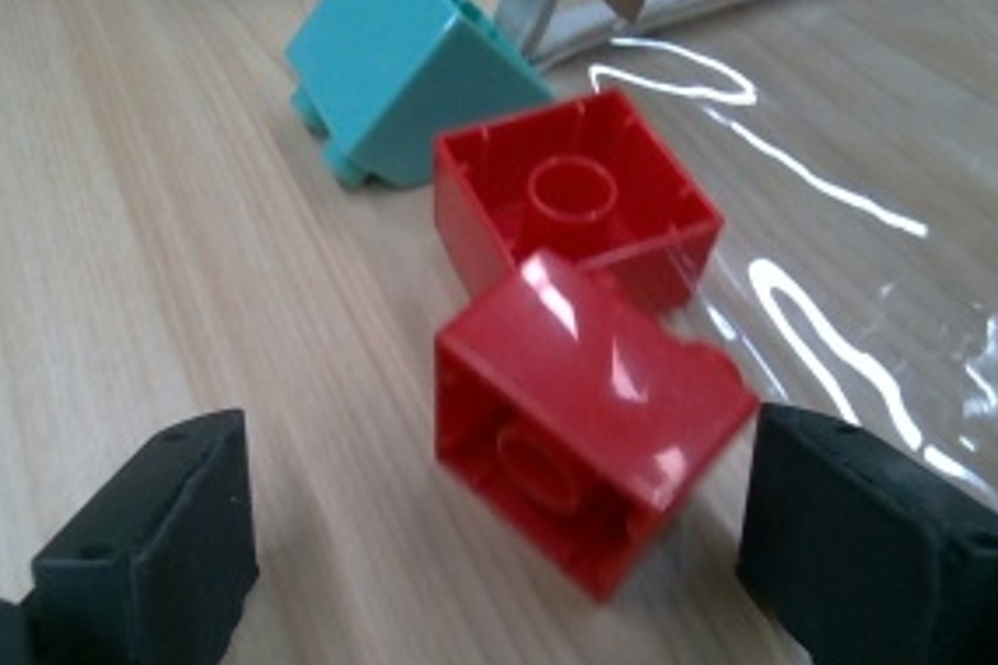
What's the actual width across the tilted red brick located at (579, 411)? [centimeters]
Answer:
3.2 cm
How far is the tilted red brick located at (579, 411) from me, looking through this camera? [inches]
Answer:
3.2 in
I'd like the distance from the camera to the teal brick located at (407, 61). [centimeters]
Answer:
11.9 cm
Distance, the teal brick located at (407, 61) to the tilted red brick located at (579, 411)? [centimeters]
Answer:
6.9 cm
